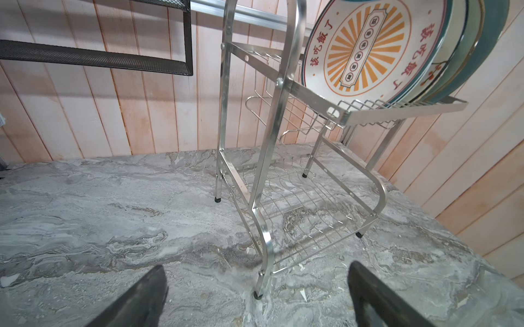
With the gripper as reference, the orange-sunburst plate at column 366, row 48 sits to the right.
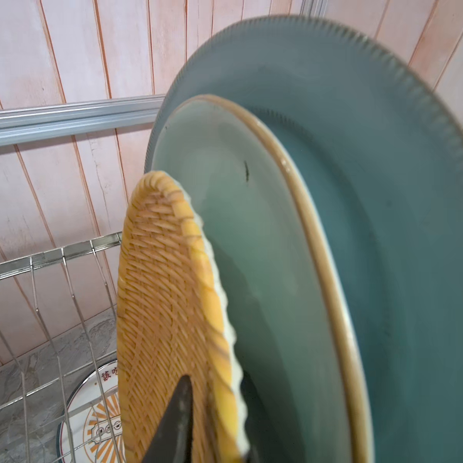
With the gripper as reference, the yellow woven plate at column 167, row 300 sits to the left.
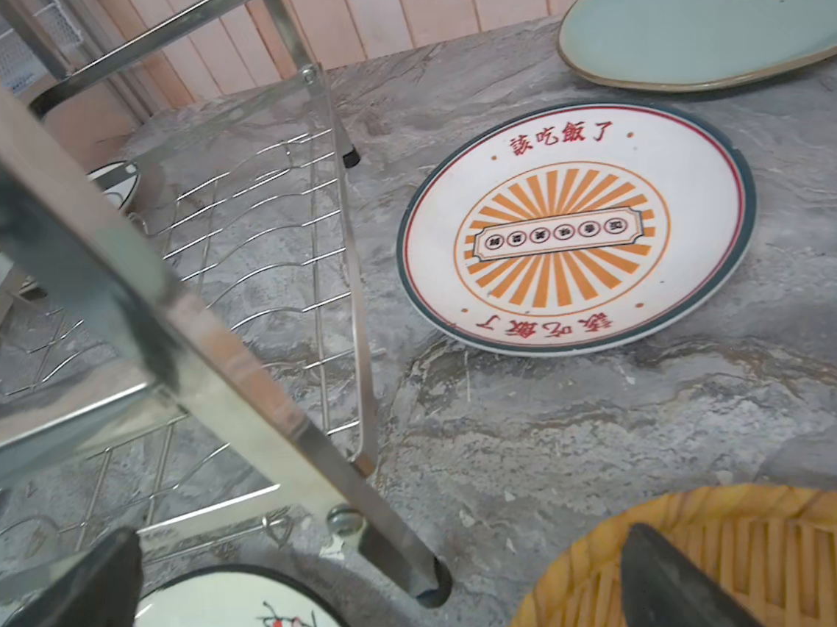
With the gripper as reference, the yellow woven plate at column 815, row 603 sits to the right.
